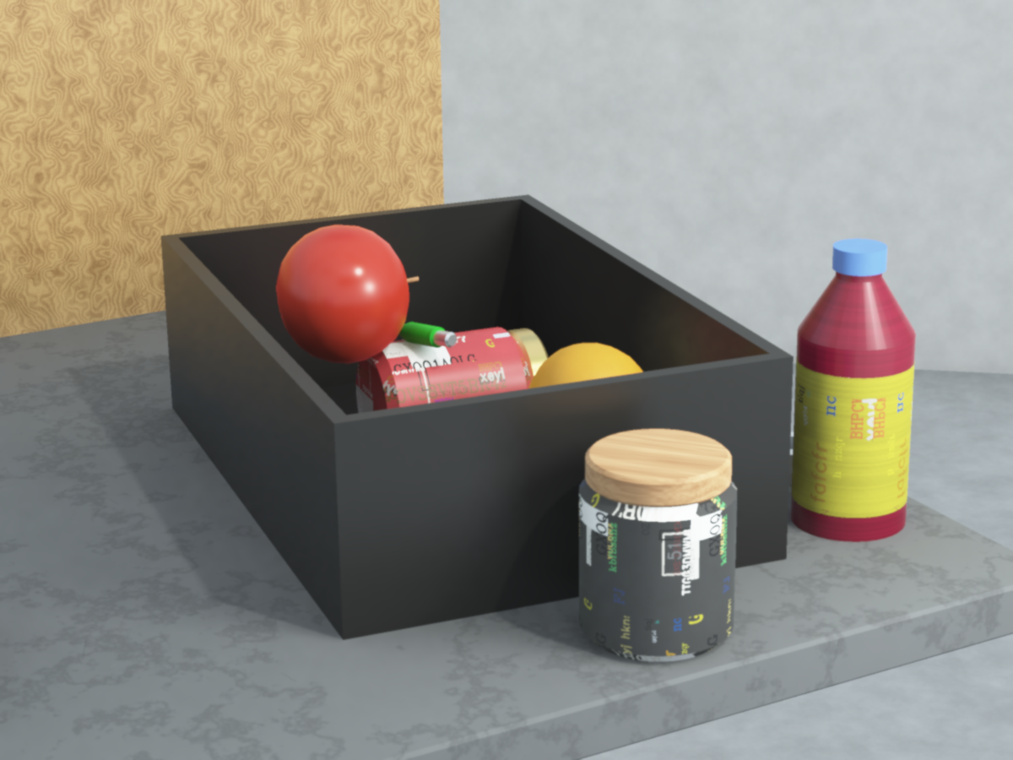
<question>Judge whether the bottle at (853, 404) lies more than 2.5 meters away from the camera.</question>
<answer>no</answer>
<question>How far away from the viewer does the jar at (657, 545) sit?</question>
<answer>about 1.07 meters</answer>
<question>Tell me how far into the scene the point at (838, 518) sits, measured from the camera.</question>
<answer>about 1.23 meters</answer>
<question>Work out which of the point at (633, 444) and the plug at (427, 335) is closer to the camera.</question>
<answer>the point at (633, 444)</answer>
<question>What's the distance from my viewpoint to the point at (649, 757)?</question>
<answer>about 2.50 meters</answer>
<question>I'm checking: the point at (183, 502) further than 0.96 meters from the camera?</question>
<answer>yes</answer>
